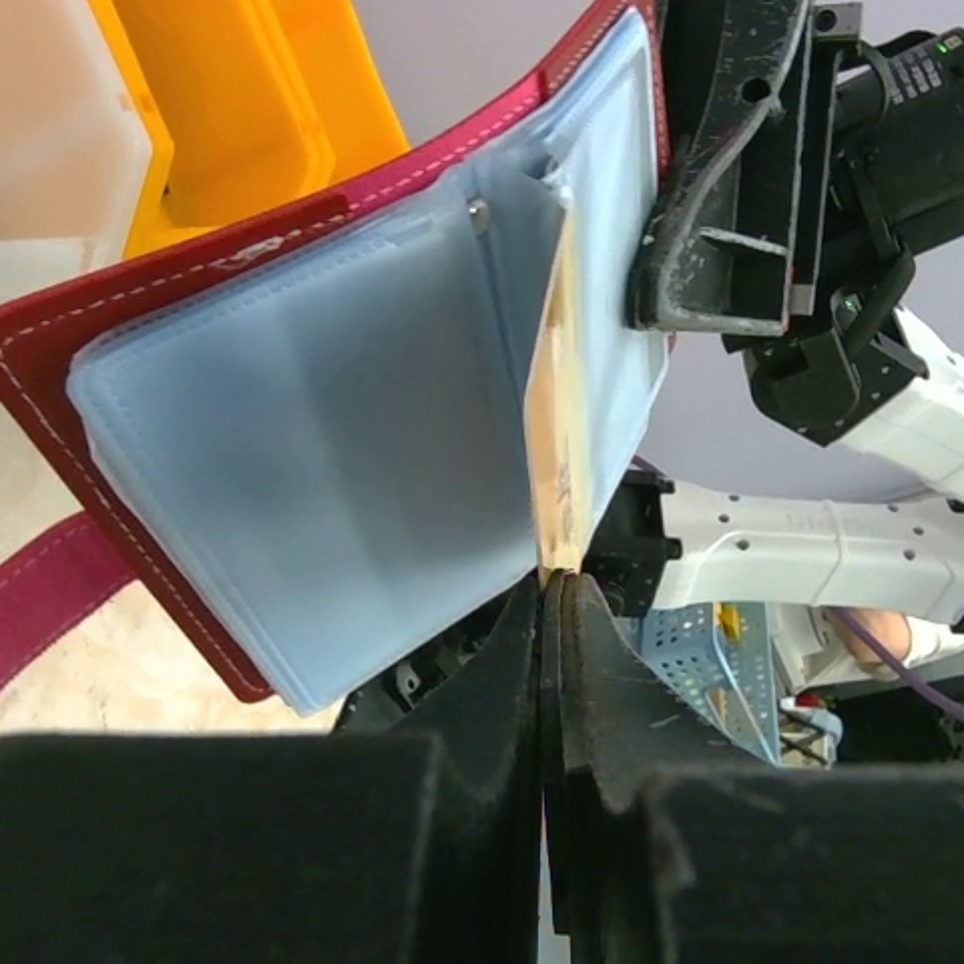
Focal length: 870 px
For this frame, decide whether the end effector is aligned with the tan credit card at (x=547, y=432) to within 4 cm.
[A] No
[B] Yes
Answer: [B]
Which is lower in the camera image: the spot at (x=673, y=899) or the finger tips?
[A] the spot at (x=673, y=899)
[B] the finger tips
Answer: [A]
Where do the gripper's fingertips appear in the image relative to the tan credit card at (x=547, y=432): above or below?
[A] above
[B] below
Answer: [B]
